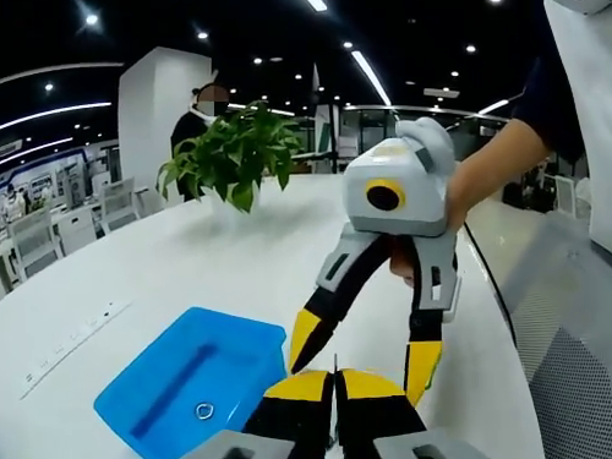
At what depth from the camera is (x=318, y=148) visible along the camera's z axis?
203.6 cm

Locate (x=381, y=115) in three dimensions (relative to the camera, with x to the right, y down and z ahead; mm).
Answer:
(1648, -2643, 5335)

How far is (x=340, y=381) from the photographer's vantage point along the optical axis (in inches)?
3.84

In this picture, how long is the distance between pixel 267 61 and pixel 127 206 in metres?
3.339

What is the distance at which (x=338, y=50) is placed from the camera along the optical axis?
3.578m

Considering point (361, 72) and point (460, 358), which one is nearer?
point (460, 358)

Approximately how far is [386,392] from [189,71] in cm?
412.9

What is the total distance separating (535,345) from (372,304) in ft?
0.888

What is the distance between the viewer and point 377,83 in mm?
4609

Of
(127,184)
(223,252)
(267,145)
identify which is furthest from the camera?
(127,184)

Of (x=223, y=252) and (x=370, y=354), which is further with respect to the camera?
(x=223, y=252)

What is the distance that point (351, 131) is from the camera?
560.6 cm

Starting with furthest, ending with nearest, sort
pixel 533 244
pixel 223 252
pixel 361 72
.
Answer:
pixel 361 72 → pixel 223 252 → pixel 533 244

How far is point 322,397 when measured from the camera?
0.084 meters

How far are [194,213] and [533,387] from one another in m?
1.121

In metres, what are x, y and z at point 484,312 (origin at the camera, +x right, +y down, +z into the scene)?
(0.248, 0.112, 0.284)

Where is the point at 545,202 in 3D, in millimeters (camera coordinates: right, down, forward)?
(4667, -694, 3449)

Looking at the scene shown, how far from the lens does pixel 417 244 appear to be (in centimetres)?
18.1

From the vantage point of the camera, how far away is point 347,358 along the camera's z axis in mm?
248

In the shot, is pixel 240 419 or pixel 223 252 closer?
pixel 240 419

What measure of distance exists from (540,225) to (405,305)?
244mm

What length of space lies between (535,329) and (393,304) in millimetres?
233

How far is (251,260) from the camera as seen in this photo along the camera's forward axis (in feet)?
1.671
